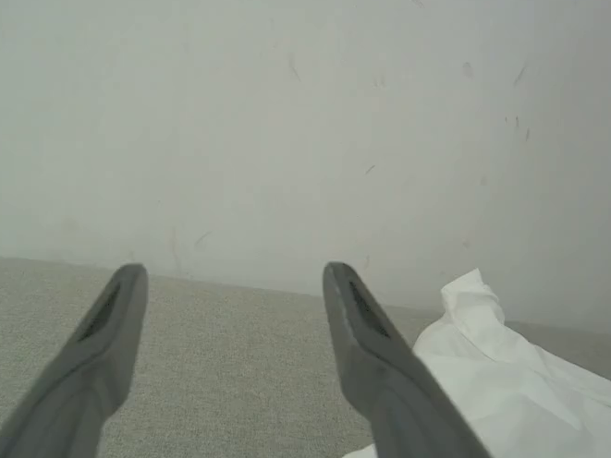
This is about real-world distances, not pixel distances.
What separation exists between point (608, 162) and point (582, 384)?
0.339 metres

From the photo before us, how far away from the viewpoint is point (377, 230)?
0.614 m

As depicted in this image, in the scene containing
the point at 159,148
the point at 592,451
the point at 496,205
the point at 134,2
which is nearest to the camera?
the point at 592,451

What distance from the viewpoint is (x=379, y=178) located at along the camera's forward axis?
58.4cm

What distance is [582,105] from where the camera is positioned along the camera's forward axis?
570 mm

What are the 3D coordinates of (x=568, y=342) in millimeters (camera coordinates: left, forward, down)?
(-256, 479, 111)

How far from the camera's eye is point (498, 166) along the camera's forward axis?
1.948ft

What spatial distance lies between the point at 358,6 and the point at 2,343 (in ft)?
1.535

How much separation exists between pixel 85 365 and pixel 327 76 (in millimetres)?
496

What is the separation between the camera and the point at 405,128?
55.9 centimetres

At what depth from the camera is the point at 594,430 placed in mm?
333

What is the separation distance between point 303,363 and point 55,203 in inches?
15.67

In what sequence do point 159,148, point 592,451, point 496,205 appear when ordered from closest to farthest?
1. point 592,451
2. point 159,148
3. point 496,205

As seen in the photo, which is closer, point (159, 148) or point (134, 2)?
point (134, 2)

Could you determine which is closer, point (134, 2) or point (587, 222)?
point (134, 2)

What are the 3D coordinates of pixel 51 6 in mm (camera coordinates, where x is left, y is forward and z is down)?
(277, 455, -245)

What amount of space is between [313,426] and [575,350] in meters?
0.305

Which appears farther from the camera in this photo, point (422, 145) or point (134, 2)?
point (422, 145)

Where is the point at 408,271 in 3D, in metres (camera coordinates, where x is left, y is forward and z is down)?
(-0.137, 0.645, 0.058)

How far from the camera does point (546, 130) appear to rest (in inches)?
22.79

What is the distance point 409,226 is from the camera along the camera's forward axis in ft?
2.024

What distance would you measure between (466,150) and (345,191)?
0.507 ft

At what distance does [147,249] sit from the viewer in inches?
23.29
